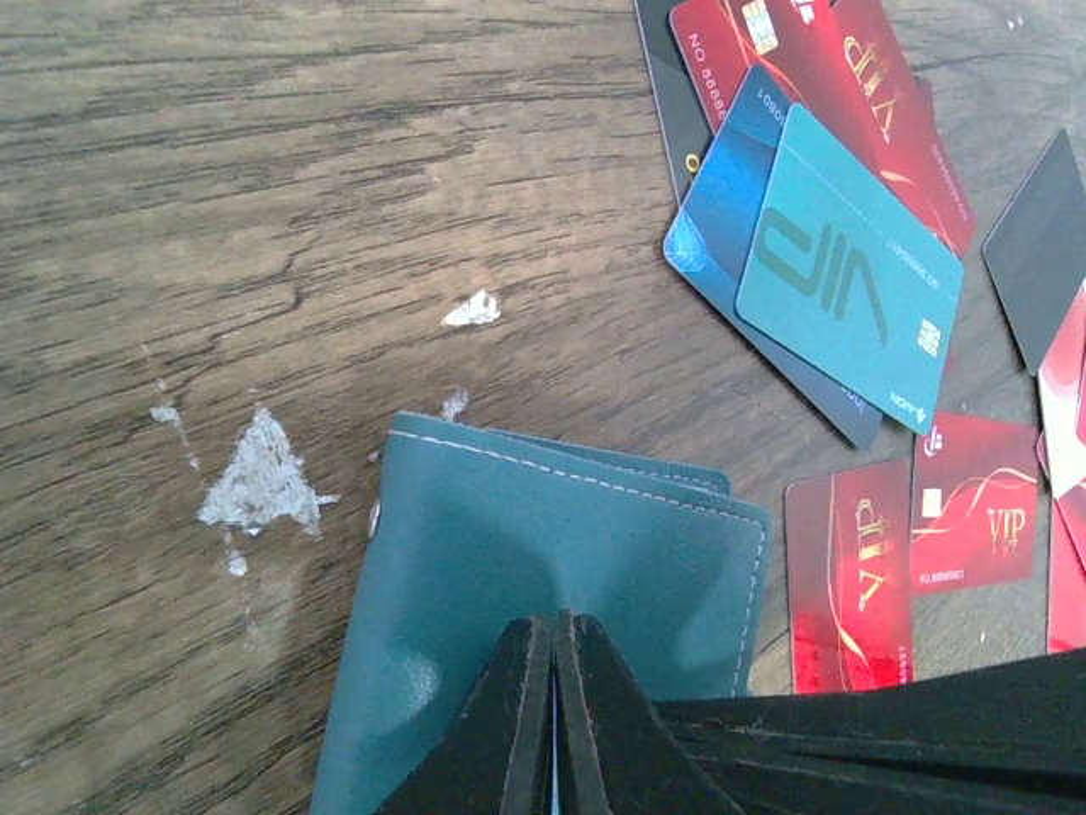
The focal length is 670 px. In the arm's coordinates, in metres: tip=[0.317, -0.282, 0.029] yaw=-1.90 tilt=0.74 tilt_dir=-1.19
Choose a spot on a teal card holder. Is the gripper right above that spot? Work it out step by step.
Teal card holder: pixel (509, 561)
Spot straight below the gripper: (538, 648)
Error right in the picture ≈ -0.005 m
Error up in the picture ≈ 0.014 m
Picture right, in the arm's axes = (cos(yaw), sin(yaw)) = (cos(-1.90), sin(-1.90)) = (-0.323, -0.946)
Picture up, in the arm's axes = (-sin(yaw), cos(yaw)) = (0.946, -0.323)
Move = error right × picture right + error up × picture up = -0.005 × (-0.323, -0.946) + 0.014 × (0.946, -0.323) = (0.015, 0.000) m
Goal = tip + move = (0.317, -0.282) + (0.015, 0.000) = (0.332, -0.282) m
Length of the move = √(0.015² + 0.000²) = 0.015 m
Lined up (within 0.02 m)? 0.015 < 0.02, so yes
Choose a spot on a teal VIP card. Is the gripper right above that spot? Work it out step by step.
Teal VIP card: pixel (844, 281)
Spot straight below the gripper: (538, 648)
Error right in the picture ≈ 0.098 m
Error up in the picture ≈ 0.068 m
Picture right, in the arm's axes = (cos(yaw), sin(yaw)) = (cos(-1.90), sin(-1.90)) = (-0.323, -0.946)
Picture up, in the arm's axes = (-sin(yaw), cos(yaw)) = (0.946, -0.323)
Move = error right × picture right + error up × picture up = 0.098 × (-0.323, -0.946) + 0.068 × (0.946, -0.323) = (0.033, -0.115) m
Goal = tip + move = (0.317, -0.282) + (0.033, -0.115) = (0.350, -0.397) m
Length of the move = √(0.033² + (-0.115)²) = 0.120 m
Lined up (within 0.02 m)? 0.120 ≥ 0.02, so no
